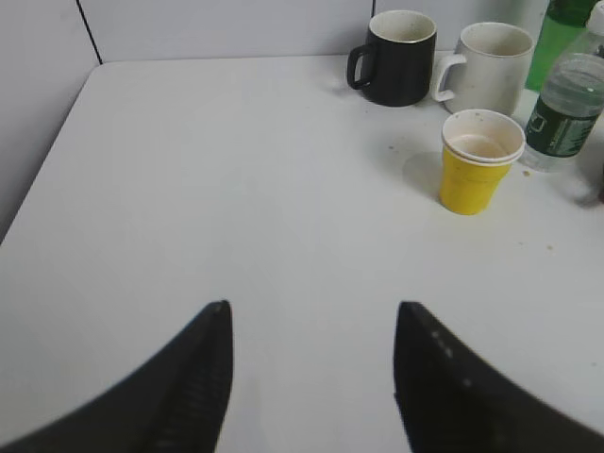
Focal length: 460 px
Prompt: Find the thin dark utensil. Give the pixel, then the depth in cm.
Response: not visible

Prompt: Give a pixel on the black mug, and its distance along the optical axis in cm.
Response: (396, 56), 54 cm

